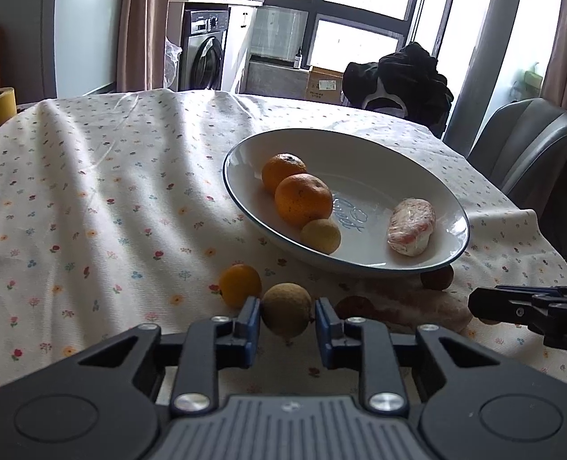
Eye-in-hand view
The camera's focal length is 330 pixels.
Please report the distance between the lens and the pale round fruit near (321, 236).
225 mm
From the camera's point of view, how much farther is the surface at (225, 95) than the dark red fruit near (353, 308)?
306 mm
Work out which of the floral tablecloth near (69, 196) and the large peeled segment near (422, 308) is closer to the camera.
the large peeled segment
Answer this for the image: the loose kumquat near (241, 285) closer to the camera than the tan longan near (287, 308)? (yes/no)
no
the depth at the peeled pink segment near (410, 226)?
251 mm
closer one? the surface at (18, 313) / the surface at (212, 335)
the surface at (212, 335)
